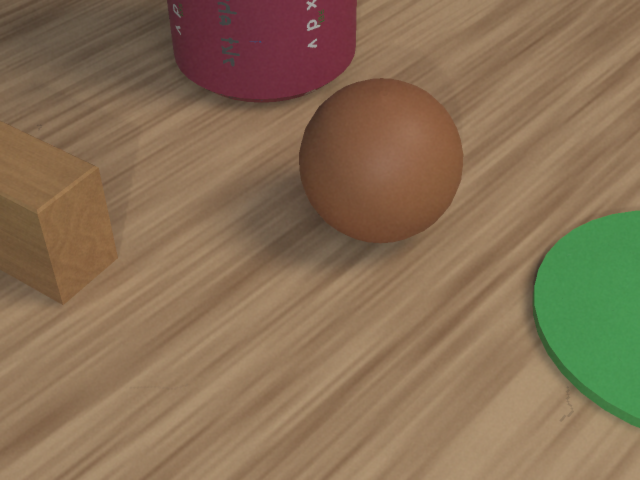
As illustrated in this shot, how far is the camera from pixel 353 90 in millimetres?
309

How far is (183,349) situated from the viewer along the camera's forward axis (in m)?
0.300

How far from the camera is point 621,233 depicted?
1.085 feet

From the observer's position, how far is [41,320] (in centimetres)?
31.0

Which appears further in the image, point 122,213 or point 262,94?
point 262,94

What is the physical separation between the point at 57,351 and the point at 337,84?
16.8 cm

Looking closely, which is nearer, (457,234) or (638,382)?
(638,382)

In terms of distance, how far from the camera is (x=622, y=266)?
0.319 m

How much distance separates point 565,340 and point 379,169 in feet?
0.254

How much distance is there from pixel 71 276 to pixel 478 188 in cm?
14.8

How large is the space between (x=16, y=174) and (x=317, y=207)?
0.311 ft

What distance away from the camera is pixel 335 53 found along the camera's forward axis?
38.7 centimetres

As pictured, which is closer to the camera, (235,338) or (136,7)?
(235,338)

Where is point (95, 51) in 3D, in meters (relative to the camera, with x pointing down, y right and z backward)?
(-0.082, -0.098, -0.423)

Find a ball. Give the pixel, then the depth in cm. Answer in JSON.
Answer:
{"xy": [381, 160], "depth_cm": 29.6}

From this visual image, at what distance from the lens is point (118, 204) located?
35.0 centimetres

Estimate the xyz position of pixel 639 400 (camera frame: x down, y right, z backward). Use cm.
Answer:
(4.6, 9.2, -28.0)

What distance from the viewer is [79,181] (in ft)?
0.972
